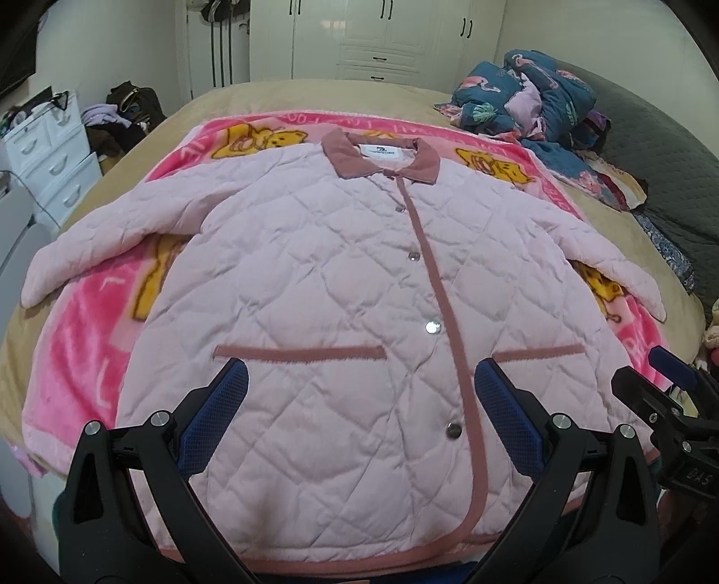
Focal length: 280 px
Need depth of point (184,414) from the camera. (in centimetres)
6.8 centimetres

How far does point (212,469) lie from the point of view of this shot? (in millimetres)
148 millimetres

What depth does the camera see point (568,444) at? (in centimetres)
5.0 centimetres

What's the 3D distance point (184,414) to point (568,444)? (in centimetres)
11.4 centimetres

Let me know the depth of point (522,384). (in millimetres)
212 millimetres

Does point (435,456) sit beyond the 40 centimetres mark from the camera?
no

